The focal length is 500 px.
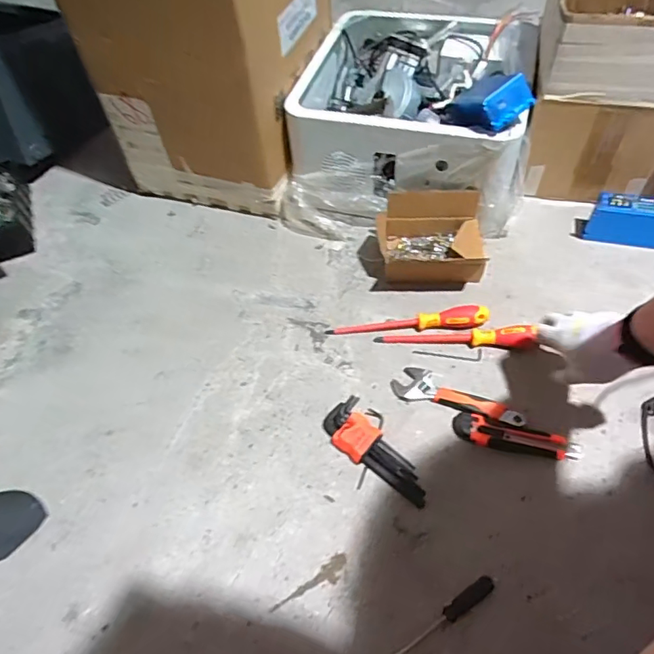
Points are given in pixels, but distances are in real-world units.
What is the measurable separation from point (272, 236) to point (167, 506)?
1.662ft

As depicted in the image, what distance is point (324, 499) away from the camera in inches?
25.75

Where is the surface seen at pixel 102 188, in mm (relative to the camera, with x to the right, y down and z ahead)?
(-463, -285, 1034)

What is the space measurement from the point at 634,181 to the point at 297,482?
0.77 m

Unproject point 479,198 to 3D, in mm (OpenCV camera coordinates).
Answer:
(258, -217, 847)

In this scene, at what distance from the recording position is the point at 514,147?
0.77 m

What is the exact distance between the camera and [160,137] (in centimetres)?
86.6

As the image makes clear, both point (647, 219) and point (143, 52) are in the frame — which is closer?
point (143, 52)

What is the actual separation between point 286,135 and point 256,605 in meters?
0.71

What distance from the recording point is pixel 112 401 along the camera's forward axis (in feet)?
2.50

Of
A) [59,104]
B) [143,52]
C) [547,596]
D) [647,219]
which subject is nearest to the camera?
[547,596]

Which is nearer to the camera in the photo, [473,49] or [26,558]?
[26,558]

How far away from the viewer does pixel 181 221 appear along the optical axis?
37.85 inches

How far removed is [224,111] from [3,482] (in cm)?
63.1

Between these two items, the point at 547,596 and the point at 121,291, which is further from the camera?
the point at 121,291

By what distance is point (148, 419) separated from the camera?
2.423 feet

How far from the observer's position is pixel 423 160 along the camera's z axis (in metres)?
0.82

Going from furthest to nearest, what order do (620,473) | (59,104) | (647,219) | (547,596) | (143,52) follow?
(59,104)
(647,219)
(143,52)
(620,473)
(547,596)

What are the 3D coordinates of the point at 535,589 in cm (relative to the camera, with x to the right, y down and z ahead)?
(24.0, 30.3, 57.7)

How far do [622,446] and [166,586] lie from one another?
0.61 meters

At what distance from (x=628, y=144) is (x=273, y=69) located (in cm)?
59.4

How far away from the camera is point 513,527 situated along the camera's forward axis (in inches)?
24.42

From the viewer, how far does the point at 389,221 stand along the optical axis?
0.89 m
